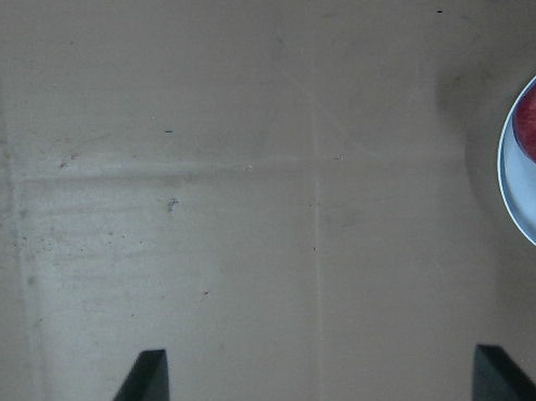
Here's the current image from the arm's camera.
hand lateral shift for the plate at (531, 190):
Right: 19.5cm.
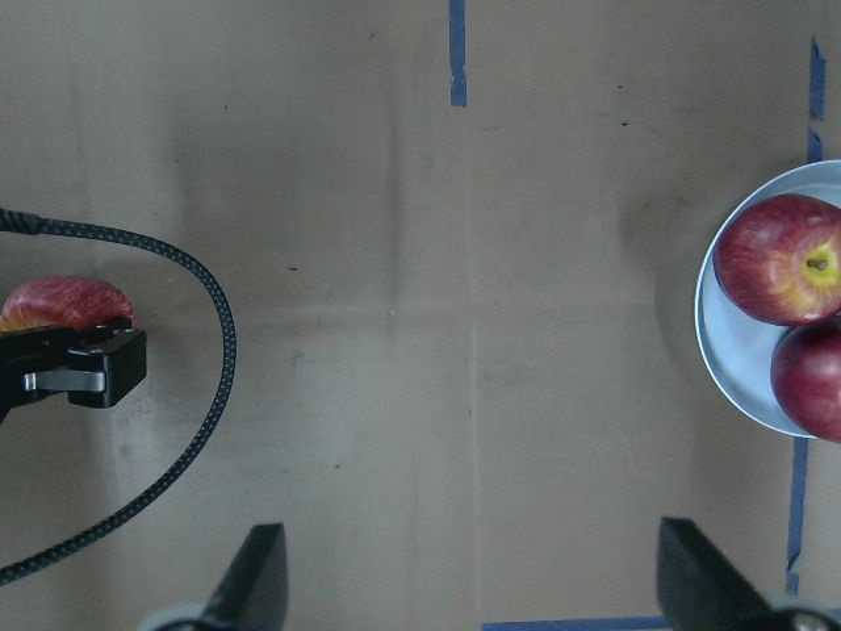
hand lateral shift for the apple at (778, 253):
Right: 18.7cm.
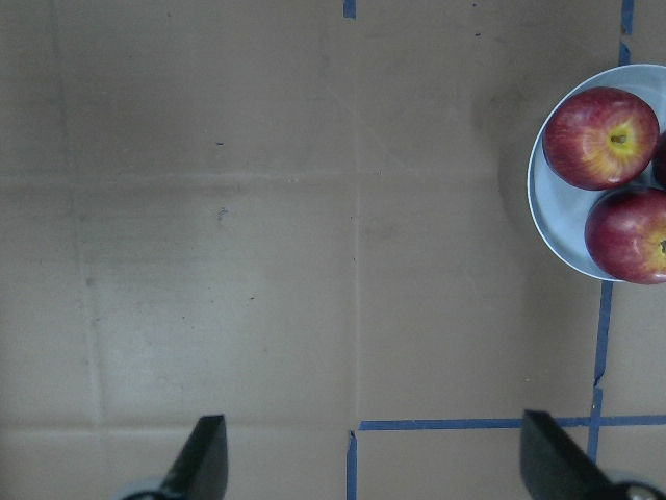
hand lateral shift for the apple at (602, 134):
Right: 18.3cm.
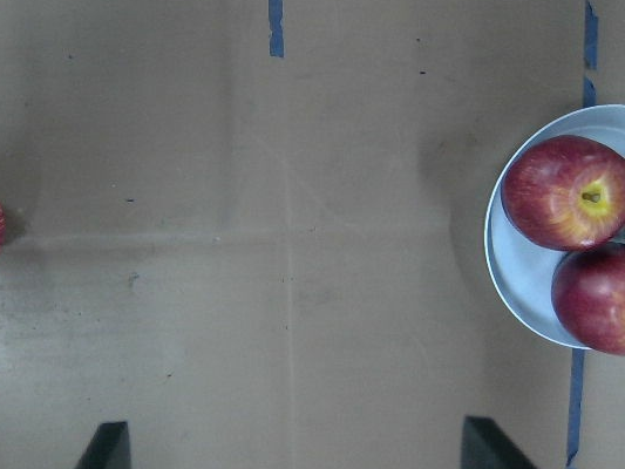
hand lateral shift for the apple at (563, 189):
Right: 18.6cm.
